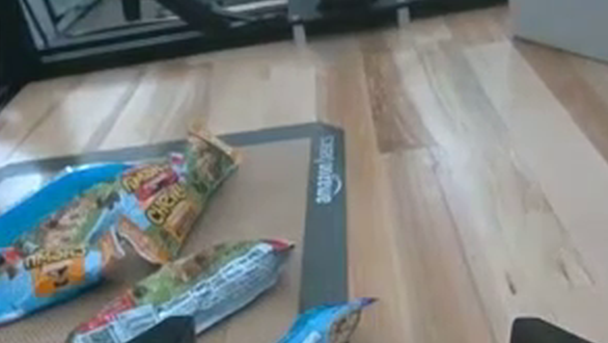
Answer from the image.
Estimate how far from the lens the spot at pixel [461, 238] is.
Somewhere near 36.3 centimetres.
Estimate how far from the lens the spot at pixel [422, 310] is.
Somewhere near 31.6 centimetres.
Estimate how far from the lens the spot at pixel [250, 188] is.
Somewhere near 45.1 centimetres.
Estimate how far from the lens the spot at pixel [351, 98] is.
Somewhere near 56.1 centimetres.
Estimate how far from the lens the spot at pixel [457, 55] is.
Somewhere near 60.9 centimetres.
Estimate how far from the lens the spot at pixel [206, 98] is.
Somewhere near 61.5 centimetres.
